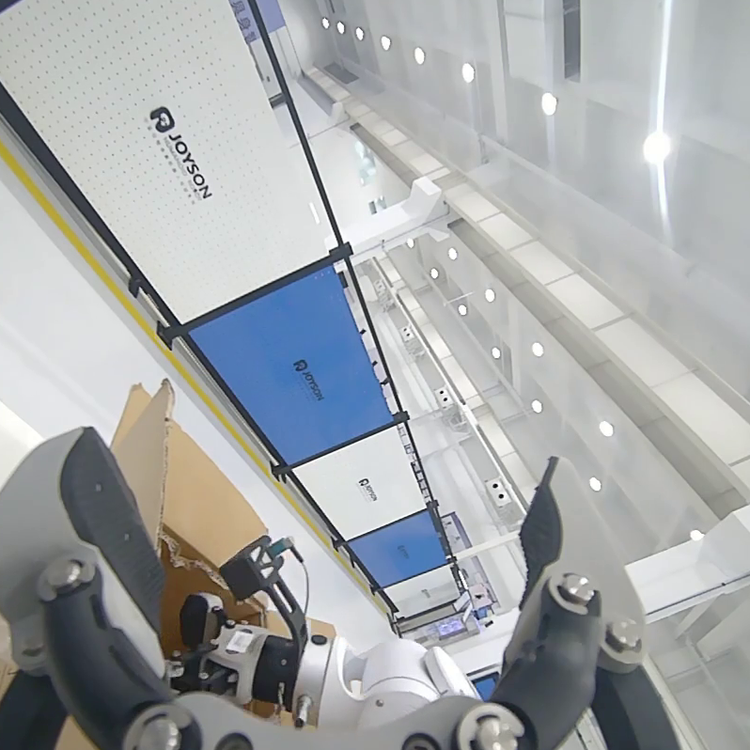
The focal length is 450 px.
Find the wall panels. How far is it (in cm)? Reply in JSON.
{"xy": [169, 160], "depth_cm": 196.5}
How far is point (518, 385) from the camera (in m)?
7.948
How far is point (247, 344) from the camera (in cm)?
274.3
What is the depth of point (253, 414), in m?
3.142
